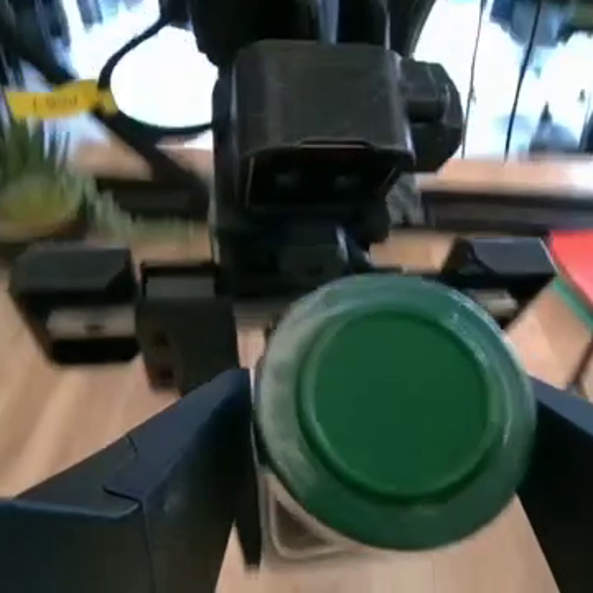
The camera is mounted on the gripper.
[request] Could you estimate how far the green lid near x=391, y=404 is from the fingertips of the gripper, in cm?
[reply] 3.0
